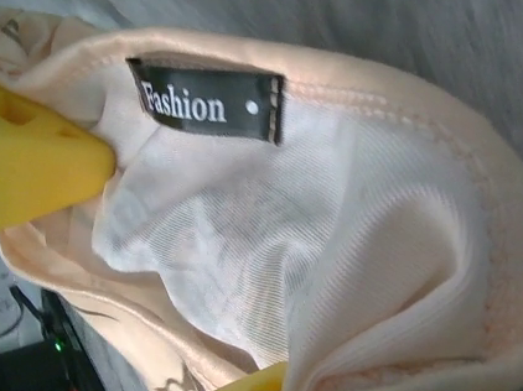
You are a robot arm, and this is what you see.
1. What's the camera depth reading for the black label at pixel (x=233, y=103) in centimetres? A rough figure will do.
11
2. Wider than 3 centimeters? I mean the black label at pixel (x=233, y=103). Reply YES or NO.
NO
